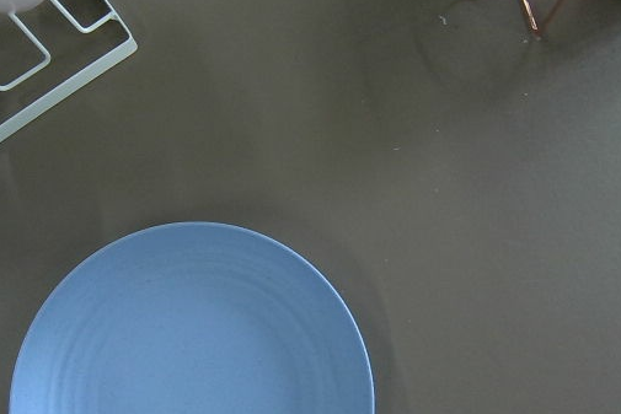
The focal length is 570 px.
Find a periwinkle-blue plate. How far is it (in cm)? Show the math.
Position in the image: (192, 407)
Opposite edges: (11, 388), (371, 388)
Span in the image = 371 - 11 = 360 px
True span ≈ 22.3 cm
Distance = focal length · true span / span in the image = 570 · 22.3 / 360 = 35.3 cm
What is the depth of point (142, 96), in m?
0.421
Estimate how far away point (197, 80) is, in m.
0.421
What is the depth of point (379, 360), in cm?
37.8
